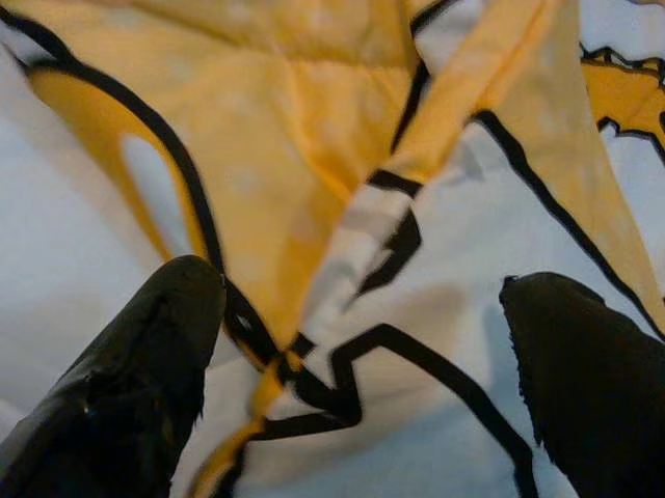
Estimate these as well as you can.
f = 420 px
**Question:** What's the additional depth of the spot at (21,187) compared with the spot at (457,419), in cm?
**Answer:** 5 centimetres

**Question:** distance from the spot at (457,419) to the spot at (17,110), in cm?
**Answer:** 19 centimetres

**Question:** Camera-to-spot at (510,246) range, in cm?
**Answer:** 13 centimetres

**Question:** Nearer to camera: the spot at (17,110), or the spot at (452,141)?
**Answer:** the spot at (452,141)

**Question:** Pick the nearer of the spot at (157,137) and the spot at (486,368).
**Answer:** the spot at (486,368)

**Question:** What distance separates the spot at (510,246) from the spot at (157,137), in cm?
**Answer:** 12 centimetres

